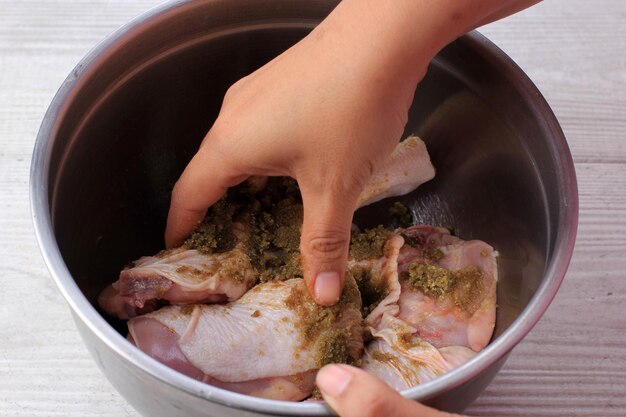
Which is further into the scene, pixel (318,292) or pixel (560,73)? Use a full sentence. -> Measured from the camera, the farther of pixel (318,292) and pixel (560,73) is pixel (560,73).
Need depth of the bowl interior from the camera. [mm] Tell me briefly. -> The camera is separated from the bowl interior by 511mm.
What is the Euclidean distance between the bowl interior at (185,101) and pixel (8,280), in mm? Tell me briefly. -> The bowl interior at (185,101) and pixel (8,280) are 127mm apart.
Estimate the distance from the camera to pixel (8,280). [mm] Tell me briefly. -> The scene depth at pixel (8,280) is 535mm.
Does pixel (387,177) fall at a range of less than 1000mm from the camera? Reply YES or NO. -> YES
So how far is pixel (560,73) from pixel (318,292), in mm? Tell me briefly. -> Taking depth into account, pixel (560,73) and pixel (318,292) are 248mm apart.
